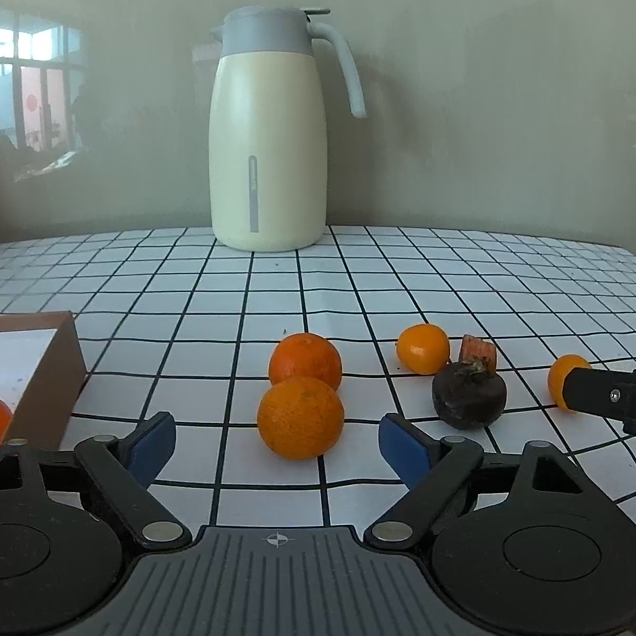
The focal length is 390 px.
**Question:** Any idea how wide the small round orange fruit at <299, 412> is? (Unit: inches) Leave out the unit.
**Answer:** 1.5

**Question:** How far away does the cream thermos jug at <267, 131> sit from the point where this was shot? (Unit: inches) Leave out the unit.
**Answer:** 13.8

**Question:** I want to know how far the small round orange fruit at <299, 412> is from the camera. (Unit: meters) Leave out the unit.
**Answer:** 0.163

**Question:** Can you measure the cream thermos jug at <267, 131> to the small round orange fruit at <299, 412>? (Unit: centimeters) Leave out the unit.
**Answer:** 29.4

